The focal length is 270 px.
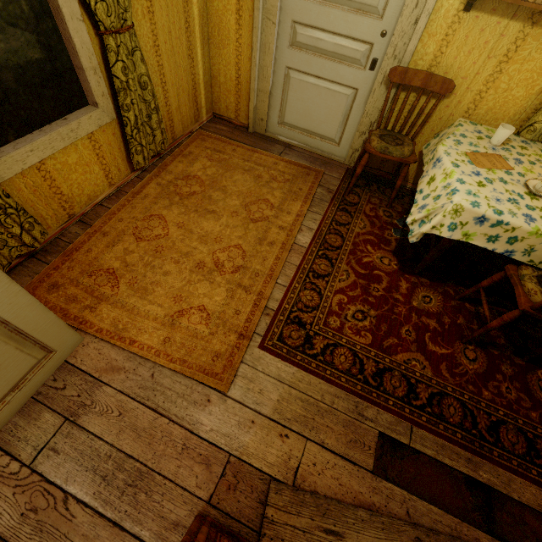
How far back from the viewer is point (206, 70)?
124 inches

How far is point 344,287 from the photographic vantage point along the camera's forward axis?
2.29 m

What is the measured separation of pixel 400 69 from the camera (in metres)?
2.35

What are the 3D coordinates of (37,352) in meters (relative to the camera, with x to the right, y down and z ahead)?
(-1.29, 0.45, 1.50)

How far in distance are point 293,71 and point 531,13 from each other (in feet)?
6.31

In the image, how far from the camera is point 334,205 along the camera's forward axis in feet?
9.45

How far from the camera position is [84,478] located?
1.42 meters

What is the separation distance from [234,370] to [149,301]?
813 mm

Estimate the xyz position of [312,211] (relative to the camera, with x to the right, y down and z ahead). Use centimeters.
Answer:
(43, -62, 280)

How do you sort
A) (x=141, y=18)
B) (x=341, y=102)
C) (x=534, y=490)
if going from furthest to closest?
(x=341, y=102), (x=141, y=18), (x=534, y=490)

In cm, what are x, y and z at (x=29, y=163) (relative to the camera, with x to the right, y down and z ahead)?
(-163, -73, 183)

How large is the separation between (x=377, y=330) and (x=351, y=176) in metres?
1.94

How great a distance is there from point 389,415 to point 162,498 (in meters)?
1.41

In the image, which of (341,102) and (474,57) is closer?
(474,57)

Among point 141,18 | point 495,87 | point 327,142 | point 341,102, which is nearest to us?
point 141,18

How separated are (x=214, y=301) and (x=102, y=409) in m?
0.95

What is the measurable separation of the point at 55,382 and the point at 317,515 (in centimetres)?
169

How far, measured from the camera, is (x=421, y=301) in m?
2.30

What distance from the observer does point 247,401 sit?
172cm

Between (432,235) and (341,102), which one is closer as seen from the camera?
(432,235)

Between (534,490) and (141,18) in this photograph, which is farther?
(141,18)

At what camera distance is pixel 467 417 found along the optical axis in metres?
1.81

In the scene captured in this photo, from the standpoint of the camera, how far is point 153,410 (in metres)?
1.63
